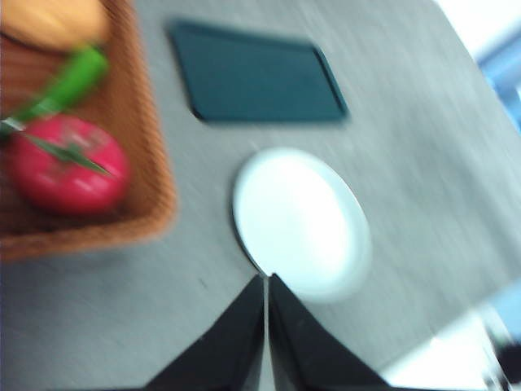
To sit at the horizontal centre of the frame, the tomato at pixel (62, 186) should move right.
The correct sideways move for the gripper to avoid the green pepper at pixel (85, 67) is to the right.
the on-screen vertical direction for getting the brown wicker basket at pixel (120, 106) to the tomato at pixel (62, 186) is down
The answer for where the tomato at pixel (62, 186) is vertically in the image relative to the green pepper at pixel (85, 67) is down.
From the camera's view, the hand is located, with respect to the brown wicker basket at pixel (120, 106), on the right.
